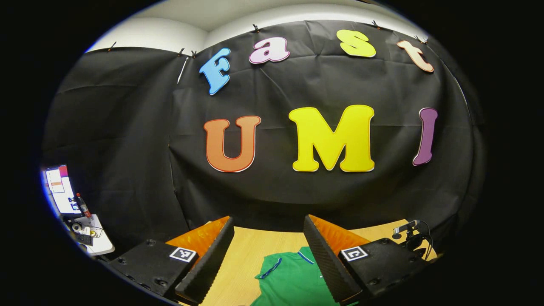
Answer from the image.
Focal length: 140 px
Checking the spot at (x=301, y=256) against the spot at (x=253, y=237), the one with less depth is the spot at (x=301, y=256).
Seen from the camera, the spot at (x=270, y=242) lies at a depth of four hundred thirty-two millimetres.
The segment joining the spot at (x=253, y=237) and the spot at (x=301, y=256) has a length of two hundred eighteen millimetres.
